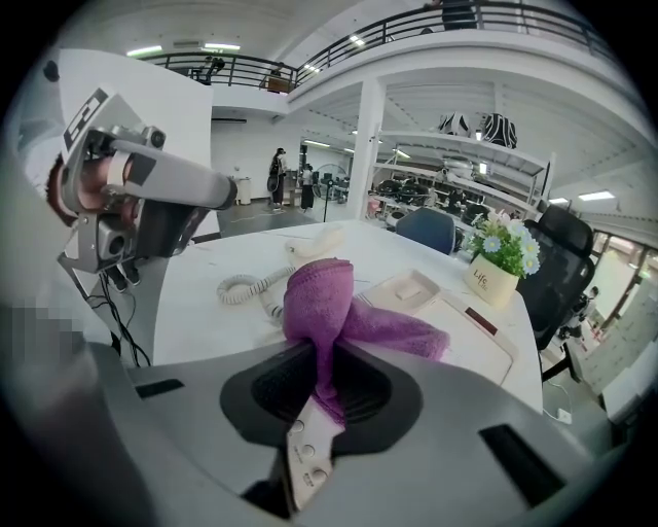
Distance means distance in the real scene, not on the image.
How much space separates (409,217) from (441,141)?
118.8 cm

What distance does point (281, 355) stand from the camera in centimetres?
7.2

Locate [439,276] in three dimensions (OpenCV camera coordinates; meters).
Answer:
(0.268, 0.036, 0.325)

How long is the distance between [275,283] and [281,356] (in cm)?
18.3

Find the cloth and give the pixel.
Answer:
(321, 304)

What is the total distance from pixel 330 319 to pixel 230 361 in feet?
0.20

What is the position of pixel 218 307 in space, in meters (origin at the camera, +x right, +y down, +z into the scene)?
(-0.153, 0.064, 0.186)

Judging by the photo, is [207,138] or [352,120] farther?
[352,120]

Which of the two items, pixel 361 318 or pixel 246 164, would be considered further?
pixel 246 164

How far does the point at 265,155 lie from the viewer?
3948 mm

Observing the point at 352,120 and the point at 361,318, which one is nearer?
the point at 361,318

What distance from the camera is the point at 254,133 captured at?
3.42 m

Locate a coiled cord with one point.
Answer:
[245, 287]

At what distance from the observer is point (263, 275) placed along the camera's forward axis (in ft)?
0.88

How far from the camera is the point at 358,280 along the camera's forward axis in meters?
0.28

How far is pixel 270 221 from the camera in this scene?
3029 mm

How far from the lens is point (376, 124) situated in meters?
1.59

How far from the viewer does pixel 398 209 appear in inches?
79.08

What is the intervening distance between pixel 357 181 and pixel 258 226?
74.28 inches
